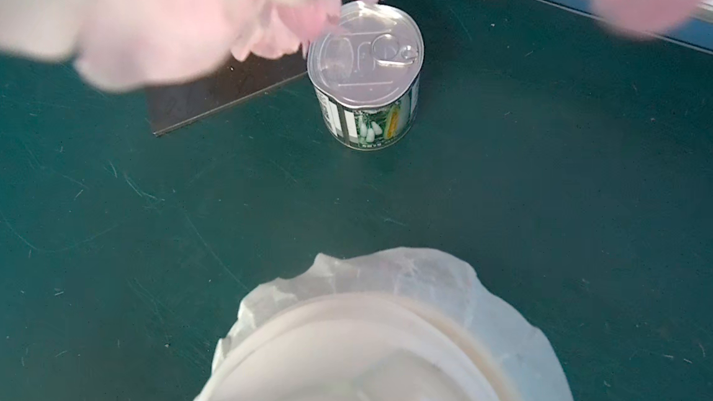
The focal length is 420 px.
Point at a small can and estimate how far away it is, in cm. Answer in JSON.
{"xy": [362, 61], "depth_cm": 27.6}
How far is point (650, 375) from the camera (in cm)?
26.0
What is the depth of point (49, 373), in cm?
30.0
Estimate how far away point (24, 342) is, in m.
0.308
